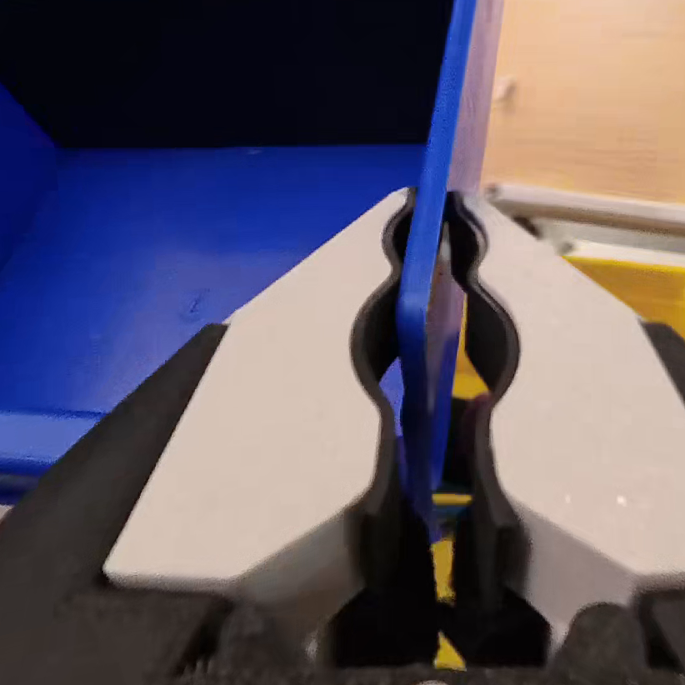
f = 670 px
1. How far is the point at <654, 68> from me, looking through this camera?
17.3 inches
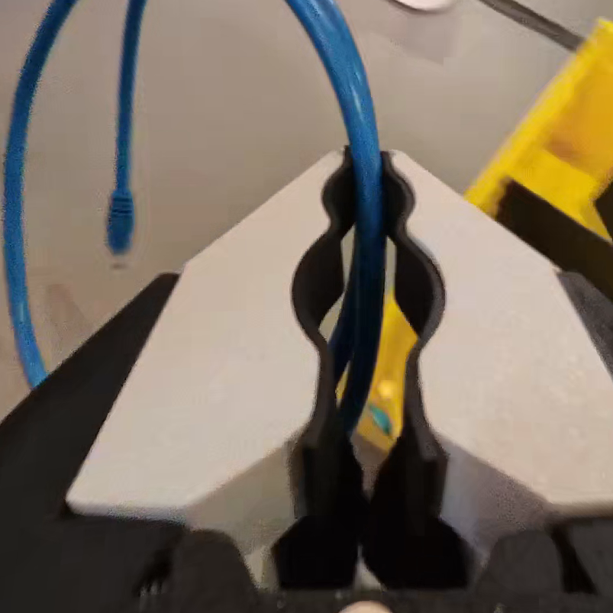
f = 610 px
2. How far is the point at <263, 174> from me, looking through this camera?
16.5 inches
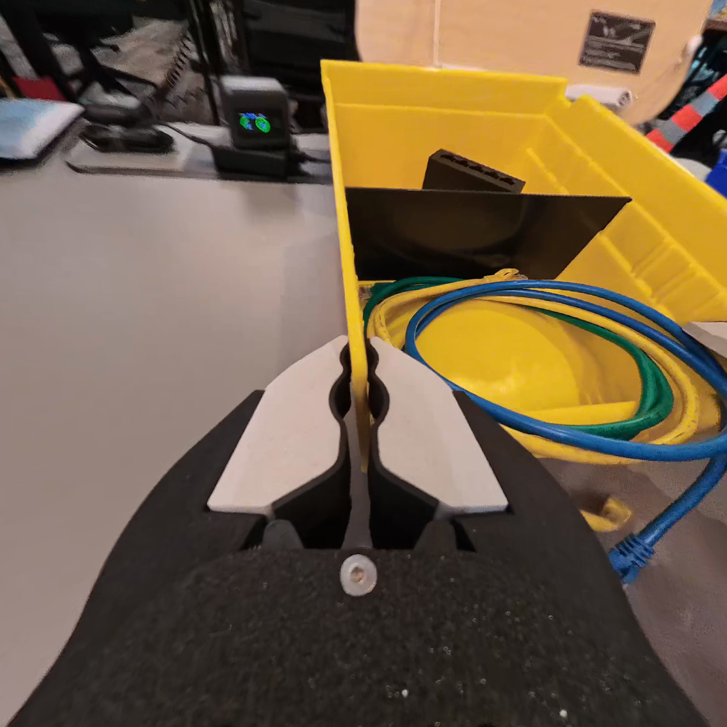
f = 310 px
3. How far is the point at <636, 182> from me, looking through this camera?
8.2 inches
